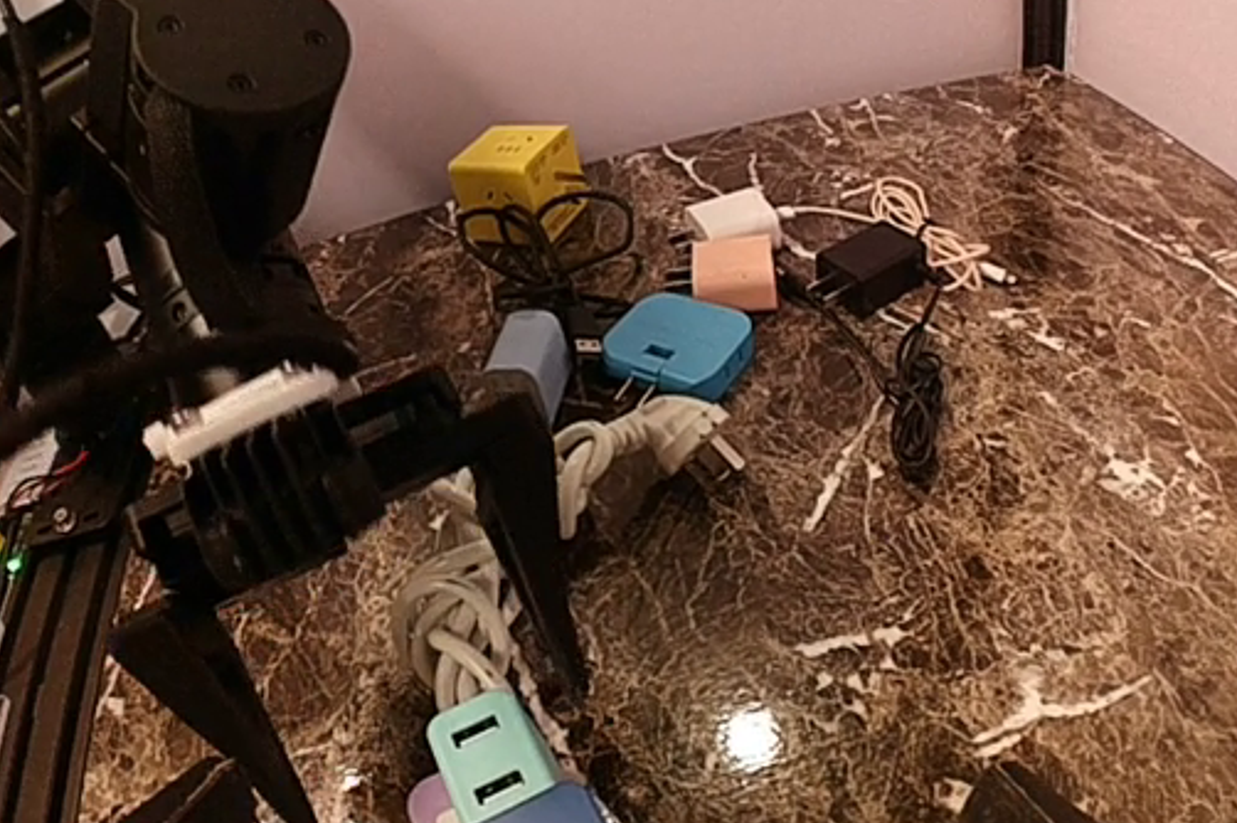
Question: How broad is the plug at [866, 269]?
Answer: 0.039 meters

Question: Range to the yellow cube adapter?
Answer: 0.486 meters

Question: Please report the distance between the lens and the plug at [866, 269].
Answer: 0.400 meters

